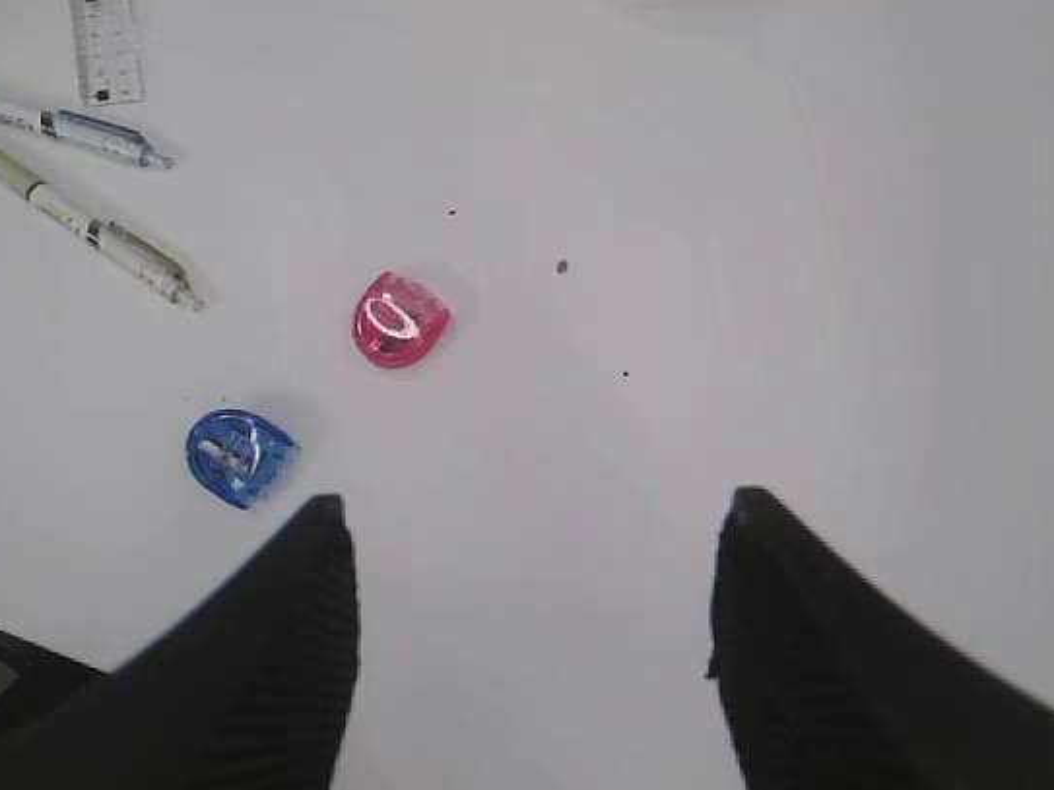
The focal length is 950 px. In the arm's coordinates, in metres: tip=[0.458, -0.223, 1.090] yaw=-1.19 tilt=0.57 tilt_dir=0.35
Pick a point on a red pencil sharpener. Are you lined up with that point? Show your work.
Red pencil sharpener: at (400, 315)
Spot straight below the gripper: (508, 471)
Gap right in the image ≈ -0.048 m
Gap up in the image ≈ 0.069 m
Image right, in the arm's axes = (cos(yaw), sin(yaw)) = (cos(-1.19), sin(-1.19)) = (0.372, -0.928)
Image up, in the arm's axes = (-sin(yaw), cos(yaw)) = (0.928, 0.372)
Move = gap right × image right + gap up × image up = -0.048 × (0.372, -0.928) + 0.069 × (0.928, 0.372) = (0.046, 0.070) m
Target = tip + move = (0.458, -0.223) + (0.046, 0.070) = (0.504, -0.153) m
Length of the move = √(0.046² + 0.070²) = 0.084 m
Lined up (within 0.02 m)? 0.084 ≥ 0.02, so no
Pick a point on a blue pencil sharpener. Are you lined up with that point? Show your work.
Blue pencil sharpener: at (239, 453)
Spot straight below the gripper: (508, 471)
Gap right in the image ≈ -0.115 m
Gap up in the image ≈ 0.009 m
Image right, in the arm's axes = (cos(yaw), sin(yaw)) = (cos(-1.19), sin(-1.19)) = (0.372, -0.928)
Image up, in the arm's axes = (-sin(yaw), cos(yaw)) = (0.928, 0.372)
Move = gap right × image right + gap up × image up = -0.115 × (0.372, -0.928) + 0.009 × (0.928, 0.372) = (-0.034, 0.110) m
Target = tip + move = (0.458, -0.223) + (-0.034, 0.110) = (0.424, -0.113) m
Length of the move = √((-0.034)² + 0.110²) = 0.115 m
Lined up (within 0.02 m)? 0.115 ≥ 0.02, so no
